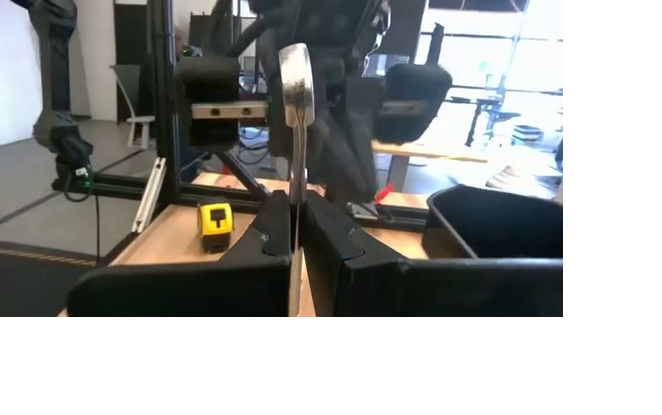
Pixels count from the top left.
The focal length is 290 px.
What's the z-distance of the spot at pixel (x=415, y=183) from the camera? 2.49 m
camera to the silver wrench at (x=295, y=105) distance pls 0.09 m
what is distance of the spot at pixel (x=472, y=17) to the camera 3.34 m
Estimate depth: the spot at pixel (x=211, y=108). 0.18 m
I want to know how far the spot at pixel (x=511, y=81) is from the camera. 3.34 m
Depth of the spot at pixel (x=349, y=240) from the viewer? 0.07 m
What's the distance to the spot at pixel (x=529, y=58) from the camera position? 3.27 m
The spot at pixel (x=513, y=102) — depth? 3.37 m
